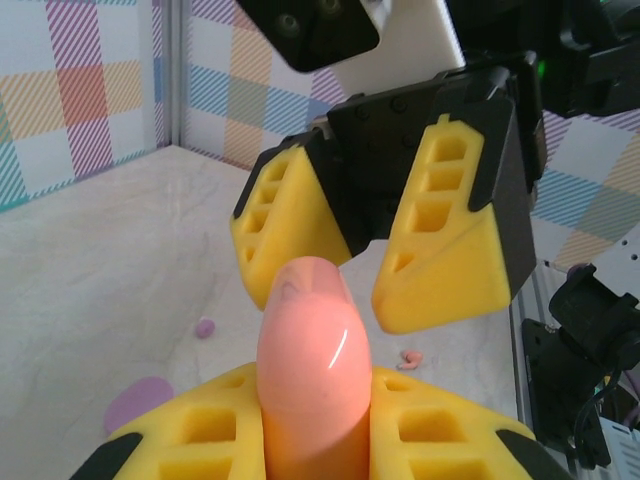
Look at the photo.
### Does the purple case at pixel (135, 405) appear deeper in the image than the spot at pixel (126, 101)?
No

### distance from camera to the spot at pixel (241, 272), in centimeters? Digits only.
13.6

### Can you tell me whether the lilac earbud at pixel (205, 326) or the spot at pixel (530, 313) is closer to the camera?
lilac earbud at pixel (205, 326)

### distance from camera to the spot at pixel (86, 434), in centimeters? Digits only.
32.1

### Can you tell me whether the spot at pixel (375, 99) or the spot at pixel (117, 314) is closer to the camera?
spot at pixel (375, 99)

